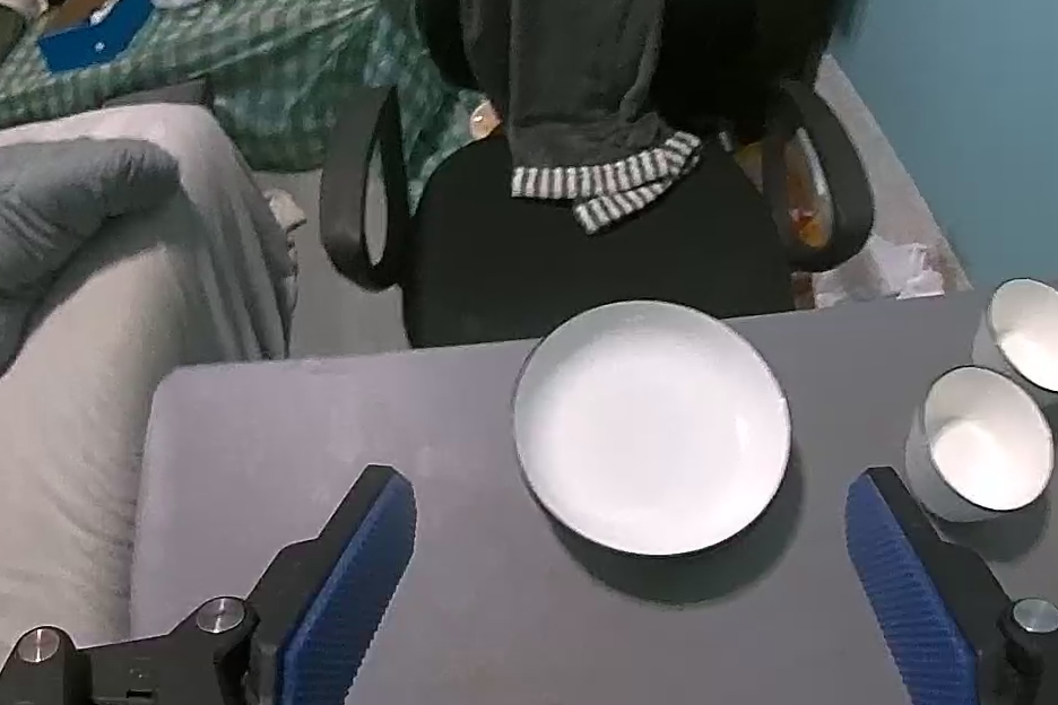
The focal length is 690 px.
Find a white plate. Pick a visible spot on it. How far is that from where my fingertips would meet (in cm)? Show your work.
Where the fingertips would meet: at (624, 471), depth ≈ 13.1 cm
White plate: at (650, 427), depth ≈ 45.3 cm
Ahead = object depth − fingertip depth = 45.3 − 13.1 = 32.2 cm
Right of the fingertips ≈ 1.7 cm
Down from the fingertips ≈ 5.6 cm
Total distance = √(ahead² + right² + down²) = √(32.2² + 1.7² + 5.6²) = 32.7 cm
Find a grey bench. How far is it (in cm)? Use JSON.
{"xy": [405, 433], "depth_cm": 44.2}
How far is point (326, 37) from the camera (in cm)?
129.2
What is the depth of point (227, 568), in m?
0.365
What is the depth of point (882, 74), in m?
1.071
